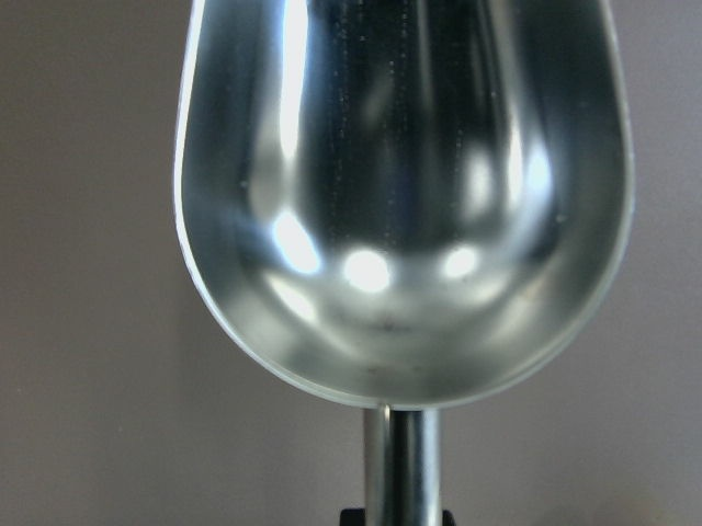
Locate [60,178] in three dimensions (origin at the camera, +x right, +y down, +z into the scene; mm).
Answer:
(-147, -42, 256)

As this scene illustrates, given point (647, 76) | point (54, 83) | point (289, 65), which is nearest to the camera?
point (289, 65)

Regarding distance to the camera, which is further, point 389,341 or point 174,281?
point 174,281

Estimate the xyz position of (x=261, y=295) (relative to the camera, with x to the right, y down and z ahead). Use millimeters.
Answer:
(-23, 9, 129)

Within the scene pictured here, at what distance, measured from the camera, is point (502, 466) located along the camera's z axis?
0.332m

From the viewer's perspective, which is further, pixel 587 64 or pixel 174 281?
pixel 174 281

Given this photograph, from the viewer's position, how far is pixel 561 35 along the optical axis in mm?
132

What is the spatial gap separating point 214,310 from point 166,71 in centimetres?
17.4

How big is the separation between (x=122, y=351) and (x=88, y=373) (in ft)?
0.076

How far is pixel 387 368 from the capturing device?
0.124 metres

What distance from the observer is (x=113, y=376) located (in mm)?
286

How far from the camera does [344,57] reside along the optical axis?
0.426 ft

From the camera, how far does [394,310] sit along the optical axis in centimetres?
13.1

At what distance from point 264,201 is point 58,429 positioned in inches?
9.51

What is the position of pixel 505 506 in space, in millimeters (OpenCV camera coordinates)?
(103, 166, 341)

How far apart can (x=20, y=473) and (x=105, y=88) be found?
0.744 feet

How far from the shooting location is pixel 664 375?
1.078ft

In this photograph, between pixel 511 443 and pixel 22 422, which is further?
pixel 511 443

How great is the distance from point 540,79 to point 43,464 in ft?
1.071

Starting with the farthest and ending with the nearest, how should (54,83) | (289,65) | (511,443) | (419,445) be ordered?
(511,443), (54,83), (289,65), (419,445)

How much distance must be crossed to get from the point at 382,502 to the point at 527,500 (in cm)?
28.0

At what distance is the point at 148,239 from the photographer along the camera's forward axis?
0.269 m

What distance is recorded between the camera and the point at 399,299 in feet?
0.433
